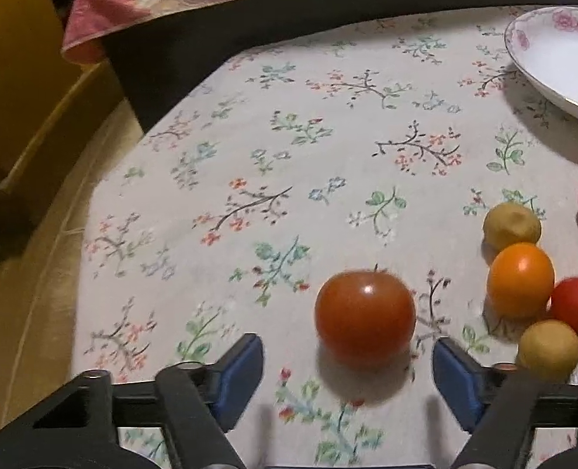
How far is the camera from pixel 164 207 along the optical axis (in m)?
0.29

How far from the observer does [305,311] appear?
203 mm

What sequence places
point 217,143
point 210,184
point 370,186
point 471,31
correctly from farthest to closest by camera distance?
point 471,31 → point 217,143 → point 210,184 → point 370,186

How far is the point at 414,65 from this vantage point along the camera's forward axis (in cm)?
31.9

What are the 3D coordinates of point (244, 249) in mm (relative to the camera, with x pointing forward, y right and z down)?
(235, -24, 8)

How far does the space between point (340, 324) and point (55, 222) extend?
0.72 metres

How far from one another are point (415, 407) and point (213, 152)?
0.21m

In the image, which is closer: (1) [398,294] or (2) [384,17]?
(1) [398,294]

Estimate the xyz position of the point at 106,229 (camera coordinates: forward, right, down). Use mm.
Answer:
(305, -136, -4)

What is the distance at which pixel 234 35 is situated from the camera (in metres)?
0.39

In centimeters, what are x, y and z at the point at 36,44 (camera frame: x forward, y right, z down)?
(67.1, -49.0, -35.5)

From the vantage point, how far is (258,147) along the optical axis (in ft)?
0.95

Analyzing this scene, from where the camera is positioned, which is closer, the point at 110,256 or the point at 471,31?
the point at 110,256

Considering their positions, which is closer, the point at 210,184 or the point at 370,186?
the point at 370,186

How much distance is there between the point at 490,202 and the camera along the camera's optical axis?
0.718ft

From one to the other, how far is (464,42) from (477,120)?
0.12 m

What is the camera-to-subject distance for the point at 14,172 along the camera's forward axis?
0.64m

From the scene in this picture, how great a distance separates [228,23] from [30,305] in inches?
20.45

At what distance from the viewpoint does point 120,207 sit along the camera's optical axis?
31.6 centimetres

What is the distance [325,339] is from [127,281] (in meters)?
0.15

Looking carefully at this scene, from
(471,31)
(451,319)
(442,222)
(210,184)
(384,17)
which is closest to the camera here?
(451,319)

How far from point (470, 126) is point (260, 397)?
20.6 centimetres

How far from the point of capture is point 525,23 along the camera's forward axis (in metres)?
0.28
